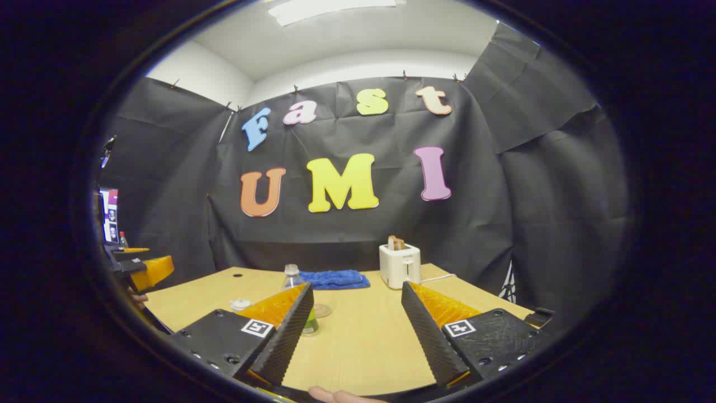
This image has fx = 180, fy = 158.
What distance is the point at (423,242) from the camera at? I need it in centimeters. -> 82.8 cm
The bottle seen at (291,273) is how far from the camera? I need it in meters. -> 0.320 m
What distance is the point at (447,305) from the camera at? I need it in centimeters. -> 9.5 cm
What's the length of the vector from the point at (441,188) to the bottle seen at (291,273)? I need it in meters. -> 0.784 m
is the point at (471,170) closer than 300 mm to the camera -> no
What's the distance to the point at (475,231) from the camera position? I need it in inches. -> 29.9 in
